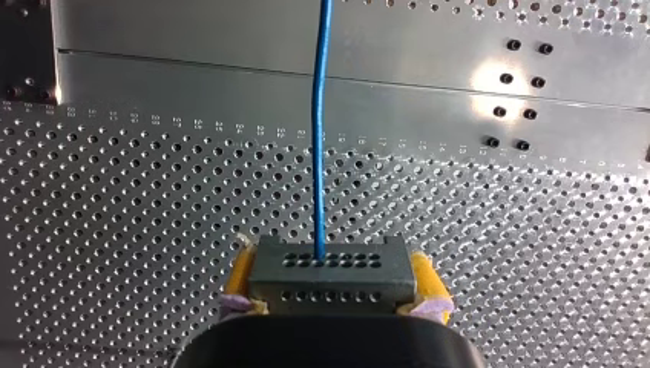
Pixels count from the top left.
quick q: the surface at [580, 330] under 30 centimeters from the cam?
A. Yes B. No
B
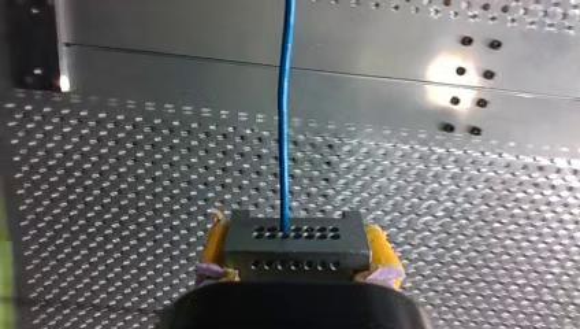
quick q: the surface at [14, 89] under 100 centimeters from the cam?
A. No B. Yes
B
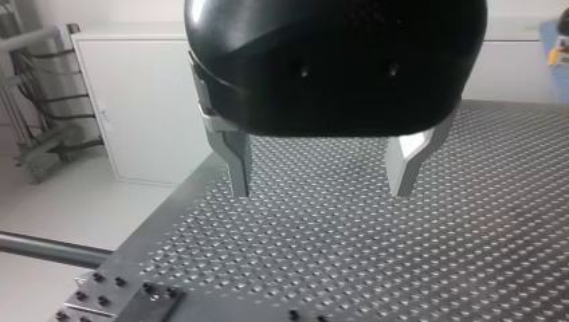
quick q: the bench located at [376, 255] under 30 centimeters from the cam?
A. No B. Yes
A
